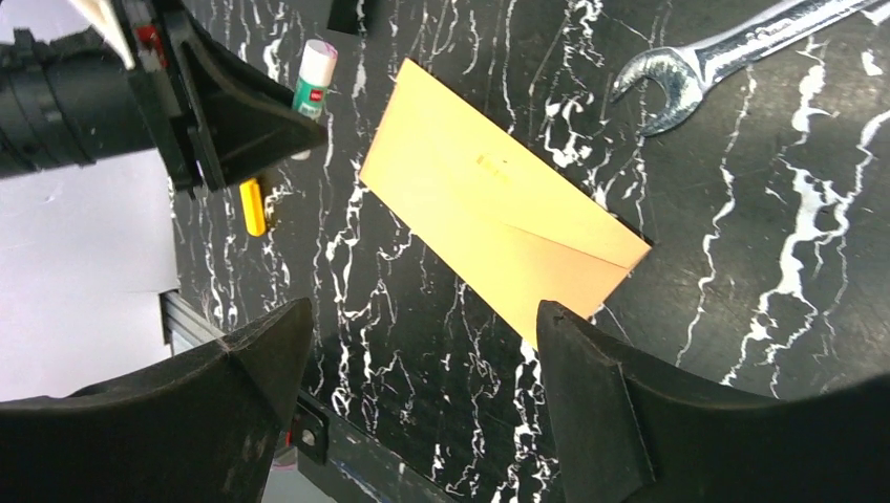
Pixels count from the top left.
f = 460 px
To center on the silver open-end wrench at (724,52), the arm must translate right.
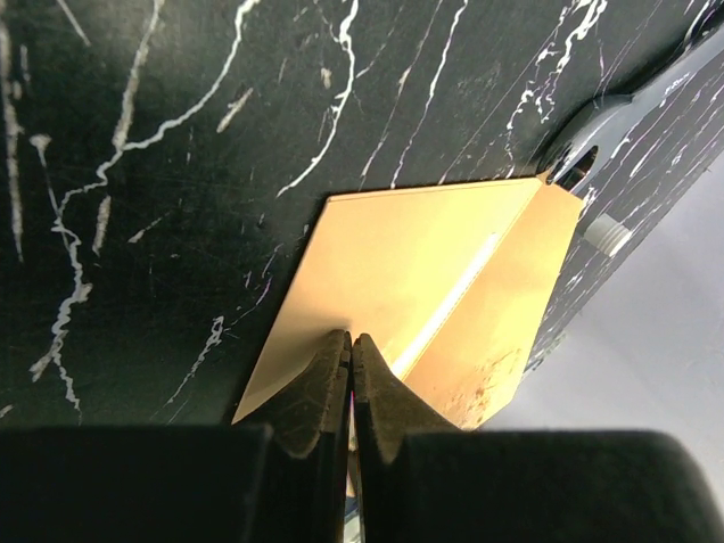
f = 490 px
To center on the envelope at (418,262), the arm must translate right.
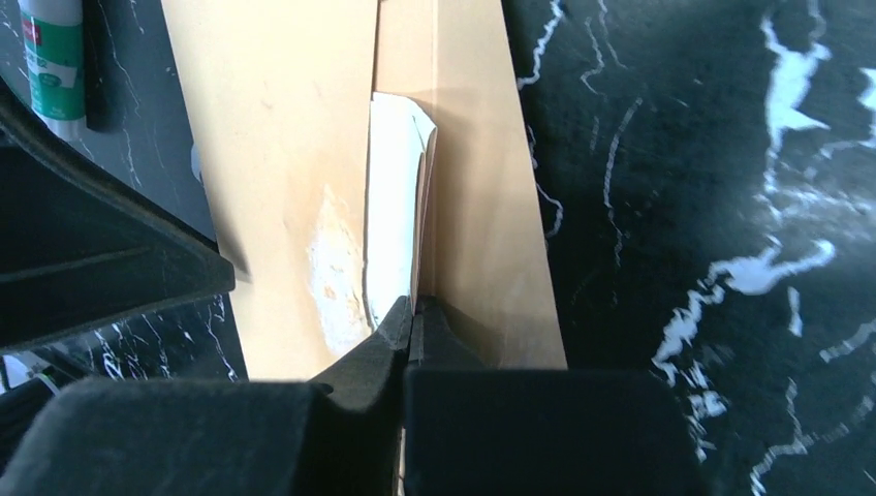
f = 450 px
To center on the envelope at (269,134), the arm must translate left.
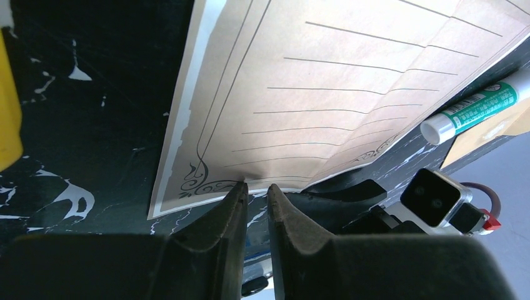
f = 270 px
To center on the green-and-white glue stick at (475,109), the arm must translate right.
